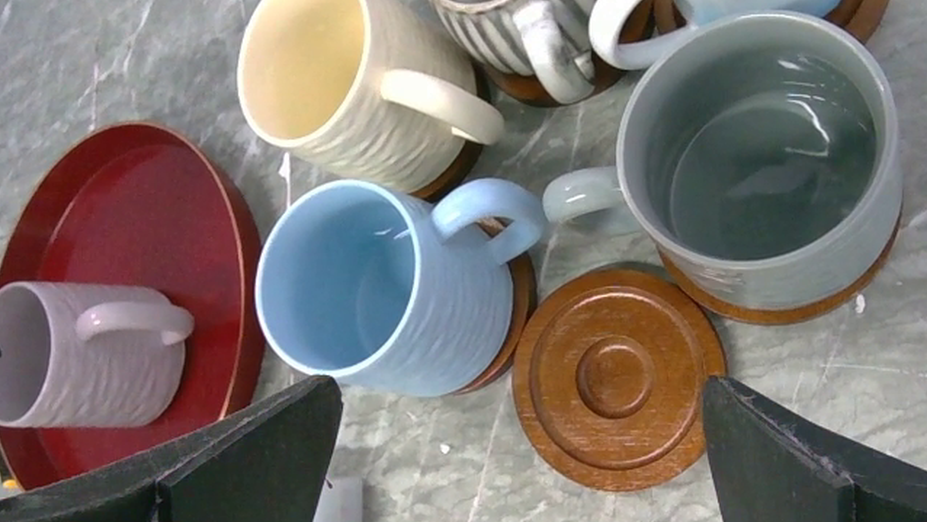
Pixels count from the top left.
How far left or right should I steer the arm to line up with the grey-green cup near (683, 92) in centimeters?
Right 6.1 centimeters

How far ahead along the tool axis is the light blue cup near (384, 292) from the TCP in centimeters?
16.1 centimeters

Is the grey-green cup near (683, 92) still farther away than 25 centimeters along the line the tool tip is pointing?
No

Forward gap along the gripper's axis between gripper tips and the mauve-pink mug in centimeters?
14.3 centimeters

